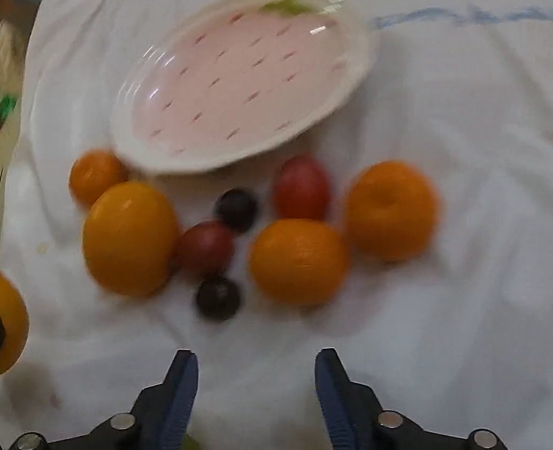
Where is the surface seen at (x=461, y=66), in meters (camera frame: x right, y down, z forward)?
(0.118, -0.106, 0.170)

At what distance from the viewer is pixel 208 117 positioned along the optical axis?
0.229m

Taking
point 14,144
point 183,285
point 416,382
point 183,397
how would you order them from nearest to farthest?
point 183,397 → point 416,382 → point 183,285 → point 14,144

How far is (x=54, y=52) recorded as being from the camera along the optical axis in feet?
1.095

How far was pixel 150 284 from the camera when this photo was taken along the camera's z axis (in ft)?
0.529

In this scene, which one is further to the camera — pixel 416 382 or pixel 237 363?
pixel 237 363

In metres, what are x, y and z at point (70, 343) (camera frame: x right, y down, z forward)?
(-0.135, 0.073, 0.175)

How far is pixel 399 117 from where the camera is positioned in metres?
0.169

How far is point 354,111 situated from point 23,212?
27.8 centimetres

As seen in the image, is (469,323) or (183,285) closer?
(469,323)

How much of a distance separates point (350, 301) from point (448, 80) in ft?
0.479

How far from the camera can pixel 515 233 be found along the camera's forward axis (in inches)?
5.06

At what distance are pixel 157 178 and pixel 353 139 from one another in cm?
12.7

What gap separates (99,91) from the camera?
273 mm

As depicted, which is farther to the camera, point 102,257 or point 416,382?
point 102,257

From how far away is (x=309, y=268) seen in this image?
136 millimetres

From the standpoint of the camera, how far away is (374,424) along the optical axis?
72 mm

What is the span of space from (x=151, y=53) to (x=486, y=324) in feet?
1.027

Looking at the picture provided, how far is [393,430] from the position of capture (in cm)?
6.7

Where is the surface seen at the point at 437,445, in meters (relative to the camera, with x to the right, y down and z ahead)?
(0.044, 0.055, 0.065)

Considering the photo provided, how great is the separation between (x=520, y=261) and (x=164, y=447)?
15.9 cm

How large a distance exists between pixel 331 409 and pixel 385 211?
80 mm

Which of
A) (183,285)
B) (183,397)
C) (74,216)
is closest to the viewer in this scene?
(183,397)
